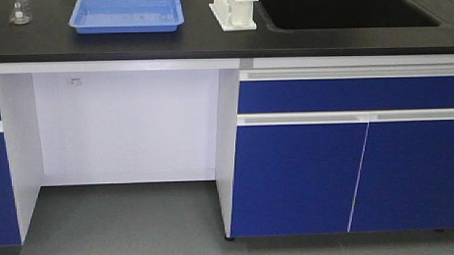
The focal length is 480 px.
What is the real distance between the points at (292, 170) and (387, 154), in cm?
29.8
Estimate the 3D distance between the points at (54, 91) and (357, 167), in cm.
105.1
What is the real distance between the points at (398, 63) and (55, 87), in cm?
112.3
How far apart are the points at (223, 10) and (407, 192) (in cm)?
84.4
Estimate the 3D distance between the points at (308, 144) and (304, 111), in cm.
12.3
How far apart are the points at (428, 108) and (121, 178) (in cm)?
113.0
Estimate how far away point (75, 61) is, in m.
1.30
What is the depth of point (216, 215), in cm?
179.1
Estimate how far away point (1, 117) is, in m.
1.38
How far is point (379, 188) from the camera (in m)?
1.55
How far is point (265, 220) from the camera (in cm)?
157.3
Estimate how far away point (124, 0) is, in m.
1.61
